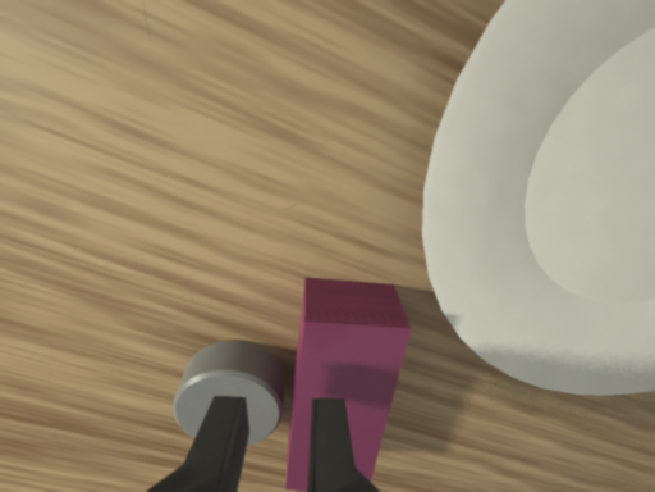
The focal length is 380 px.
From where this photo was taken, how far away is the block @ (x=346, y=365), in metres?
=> 0.135 m
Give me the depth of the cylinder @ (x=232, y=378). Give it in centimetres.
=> 14.7 cm
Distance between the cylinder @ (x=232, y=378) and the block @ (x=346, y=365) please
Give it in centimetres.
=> 4.6 cm
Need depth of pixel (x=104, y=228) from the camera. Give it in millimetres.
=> 139 mm
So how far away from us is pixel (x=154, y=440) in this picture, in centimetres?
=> 18.8 cm
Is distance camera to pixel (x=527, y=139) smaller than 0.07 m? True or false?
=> false
